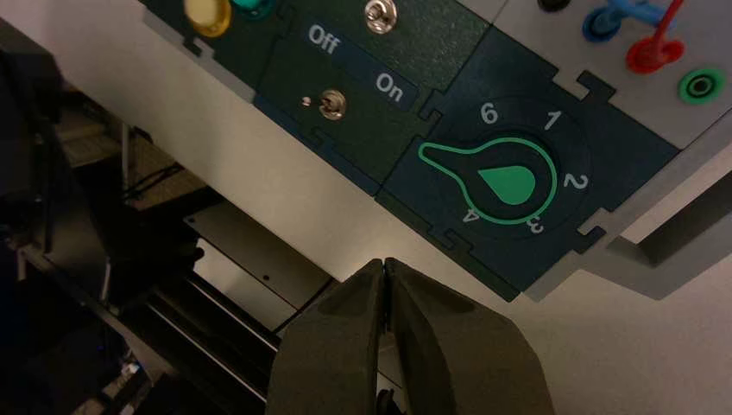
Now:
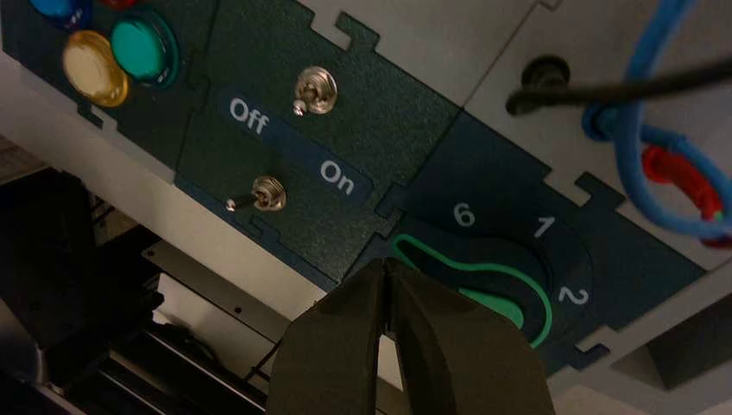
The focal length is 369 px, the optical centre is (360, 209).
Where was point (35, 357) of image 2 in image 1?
[104, 271]
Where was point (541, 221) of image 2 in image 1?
[550, 115]
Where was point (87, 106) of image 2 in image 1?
[191, 39]
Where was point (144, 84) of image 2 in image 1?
[243, 14]
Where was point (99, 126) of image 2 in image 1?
[198, 55]
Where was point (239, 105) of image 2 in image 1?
[317, 30]
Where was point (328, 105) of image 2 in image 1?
[389, 25]
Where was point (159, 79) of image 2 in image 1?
[254, 13]
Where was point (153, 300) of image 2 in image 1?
[195, 252]
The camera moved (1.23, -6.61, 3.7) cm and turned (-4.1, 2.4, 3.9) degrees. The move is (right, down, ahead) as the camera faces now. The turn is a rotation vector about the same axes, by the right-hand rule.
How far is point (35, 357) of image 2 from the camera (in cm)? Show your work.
Match in image 1: (104, 271)
Lens distortion: small
Corrected for the turn = (104, 271) rotated by (4.1, -2.4, -3.9) degrees = (88, 264)
Parallax in y = 264 - 357 = -93 px
Pixels from centre = 264 - 209 = 55 px
Depth = (focal length * move down - pixels from centre * move ahead) / parallax = (369 * (-6.61) - 55 * 3.7) / (-93) = (-2439.09 - 203.5) / (-93) = -2642.59 / (-93) = 28.4 cm
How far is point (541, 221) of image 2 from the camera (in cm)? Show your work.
Match in image 1: (550, 115)
Lens distortion: small
Corrected for the turn = (550, 115) rotated by (4.1, -2.4, -3.9) degrees = (527, 76)
Parallax in y = 76 - 221 = -145 px
Pixels from centre = 76 - 209 = -133 px
Depth = (focal length * move down - pixels from centre * move ahead) / parallax = (369 * (-6.61) - (-133) * 3.7) / (-145) = (-2439.09 - (-492.1)) / (-145) = -1946.99 / (-145) = 13.4 cm
